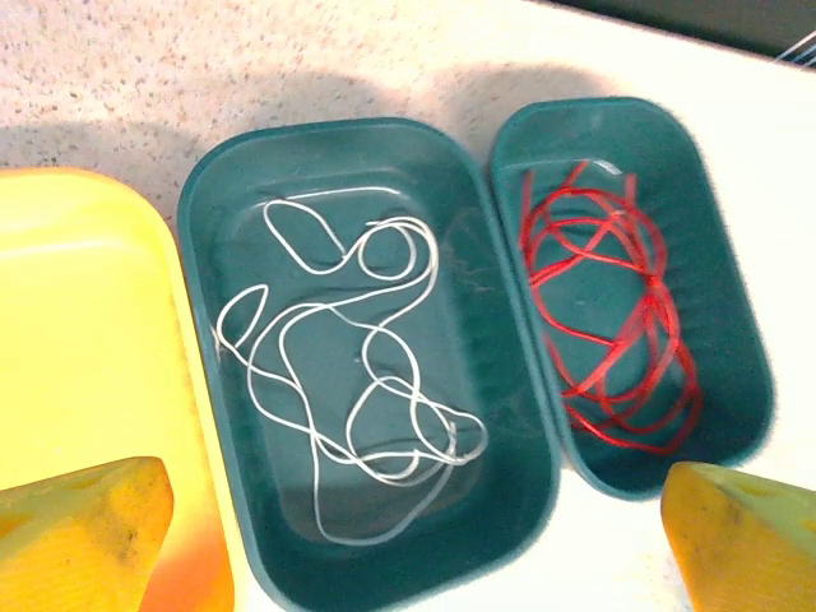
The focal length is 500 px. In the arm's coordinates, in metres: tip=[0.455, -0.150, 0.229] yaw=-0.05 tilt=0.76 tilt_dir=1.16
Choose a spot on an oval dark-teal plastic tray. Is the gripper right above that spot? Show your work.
Oval dark-teal plastic tray: at (375, 168)
Where the gripper would land: (302, 440)
Error right in the picture ≈ 0.034 m
Error up in the picture ≈ 0.165 m
Picture right, in the arm's axes = (cos(yaw), sin(yaw)) = (cos(-0.05), sin(-0.05)) = (0.999, -0.050)
Picture up, in the arm's axes = (-sin(yaw), cos(yaw)) = (0.050, 0.999)
Move = error right * picture right + error up * picture up = 0.034 * (0.999, -0.050) + 0.165 * (0.050, 0.999) = (0.042, 0.163) m
New position = tip + move = (0.455, -0.150) + (0.042, 0.163) = (0.497, 0.013) m
Length of the move = sqrt(0.042^2 + 0.163^2) = 0.168 m
Lined up (within 0.02 m)? 0.168 >= 0.02, so no
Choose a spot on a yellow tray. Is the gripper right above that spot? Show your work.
Yellow tray: at (103, 383)
Where the gripper would land: (302, 440)
Error right in the picture ≈ -0.108 m
Error up in the picture ≈ 0.031 m
Picture right, in the arm's axes = (cos(yaw), sin(yaw)) = (cos(-0.05), sin(-0.05)) = (0.999, -0.050)
Picture up, in the arm's axes = (-sin(yaw), cos(yaw)) = (0.050, 0.999)
Move = error right * picture right + error up * picture up = -0.108 * (0.999, -0.050) + 0.031 * (0.050, 0.999) = (-0.106, 0.036) m
New position = tip + move = (0.455, -0.150) + (-0.106, 0.036) = (0.349, -0.114) m
Length of the move = sqrt((-0.106)^2 + 0.036^2) = 0.112 m
Lined up (within 0.02 m)? 0.112 >= 0.02, so no
